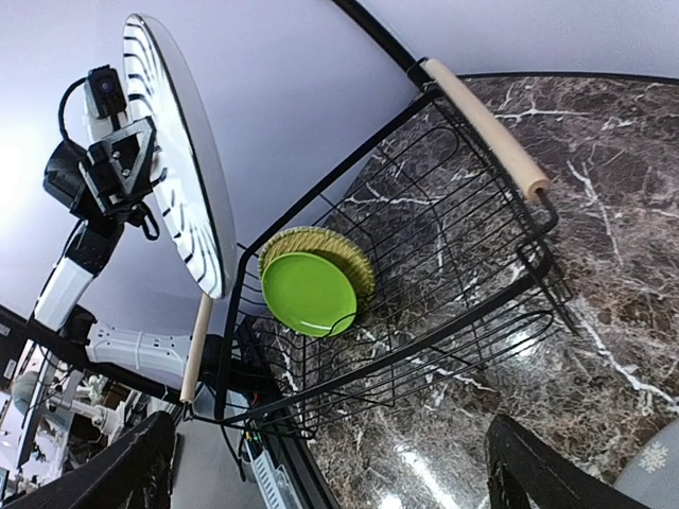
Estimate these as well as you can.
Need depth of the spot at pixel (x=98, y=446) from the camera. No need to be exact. Around 2721 mm.
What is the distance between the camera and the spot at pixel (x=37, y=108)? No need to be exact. The camera is 516 mm from the spot at pixel (x=37, y=108).
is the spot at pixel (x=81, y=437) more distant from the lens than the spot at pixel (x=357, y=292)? yes
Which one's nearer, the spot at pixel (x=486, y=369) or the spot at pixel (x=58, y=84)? The spot at pixel (x=486, y=369) is closer to the camera.
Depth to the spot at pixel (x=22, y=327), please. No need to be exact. About 618 mm.
